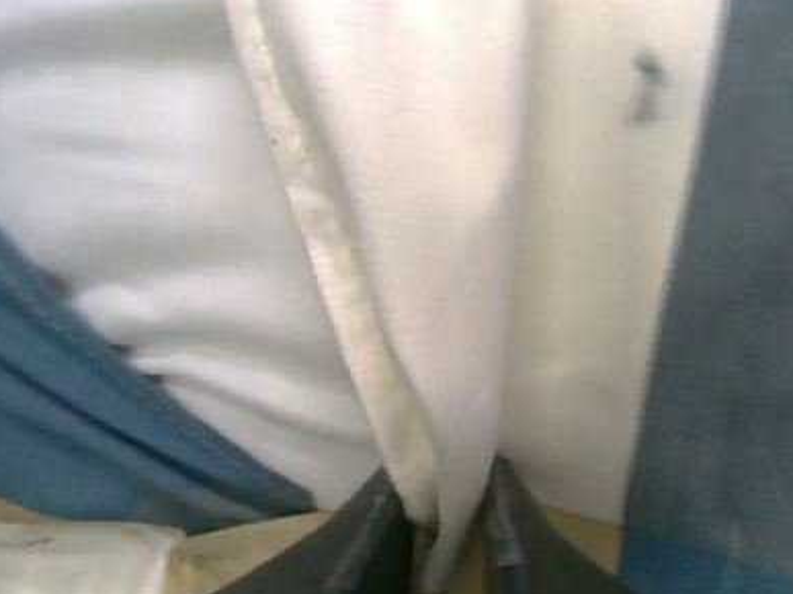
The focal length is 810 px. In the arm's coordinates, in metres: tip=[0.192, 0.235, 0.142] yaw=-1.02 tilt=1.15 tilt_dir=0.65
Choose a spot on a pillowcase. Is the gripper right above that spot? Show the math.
Pillowcase: pixel (443, 193)
Where the gripper would land: (448, 478)
Gap right in the picture ≈ 0.009 m
Gap up in the picture ≈ 0.037 m
Picture right, in the arm's axes = (cos(yaw), sin(yaw)) = (cos(-1.02), sin(-1.02)) = (0.523, -0.852)
Picture up, in the arm's axes = (-sin(yaw), cos(yaw)) = (0.852, 0.523)
Move = gap right × picture right + gap up × picture up = 0.009 × (0.523, -0.852) + 0.037 × (0.852, 0.523) = (0.036, 0.012) m
Goal = tip + move = (0.192, 0.235) + (0.036, 0.012) = (0.228, 0.247) m
Distance to move = √(0.036² + 0.012²) = 0.038 m
Lined up (within 0.02 m)? 0.038 ≥ 0.02, so no
